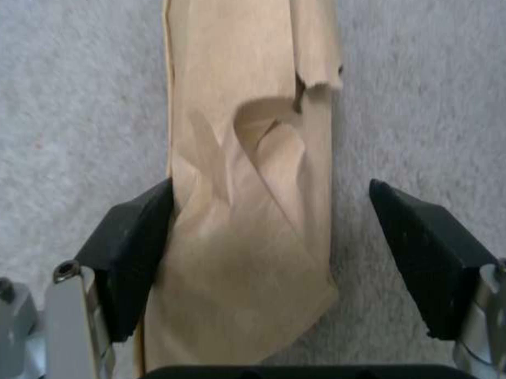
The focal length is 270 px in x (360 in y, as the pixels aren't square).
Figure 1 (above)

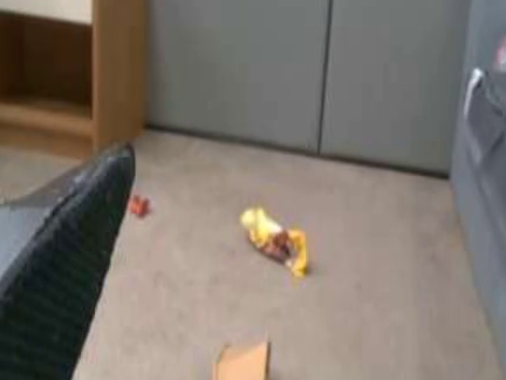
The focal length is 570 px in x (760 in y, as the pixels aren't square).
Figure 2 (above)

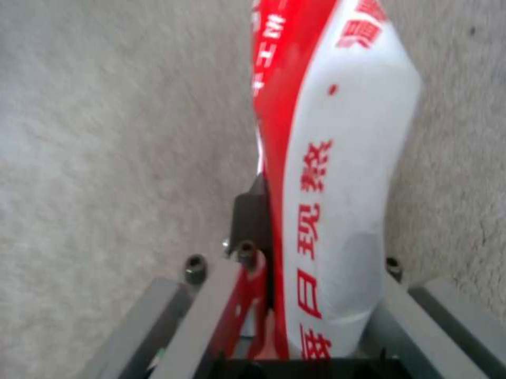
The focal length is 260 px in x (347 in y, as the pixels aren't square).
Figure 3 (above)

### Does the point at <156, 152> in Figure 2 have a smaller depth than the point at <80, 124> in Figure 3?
No

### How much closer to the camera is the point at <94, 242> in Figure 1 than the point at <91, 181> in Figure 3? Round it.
2 inches

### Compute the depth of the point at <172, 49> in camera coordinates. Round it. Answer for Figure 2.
Approximately 73 inches

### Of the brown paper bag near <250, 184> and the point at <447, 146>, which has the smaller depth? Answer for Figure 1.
The brown paper bag near <250, 184>

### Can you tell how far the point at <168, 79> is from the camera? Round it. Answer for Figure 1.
Approximately 6 inches

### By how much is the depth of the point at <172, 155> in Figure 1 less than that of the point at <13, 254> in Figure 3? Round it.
1 inch

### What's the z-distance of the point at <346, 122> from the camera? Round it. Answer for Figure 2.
Approximately 71 inches

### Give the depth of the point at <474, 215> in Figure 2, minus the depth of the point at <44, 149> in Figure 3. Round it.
39 inches

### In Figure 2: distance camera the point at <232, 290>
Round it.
Approximately 44 inches

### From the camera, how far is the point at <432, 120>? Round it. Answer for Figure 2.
Approximately 69 inches

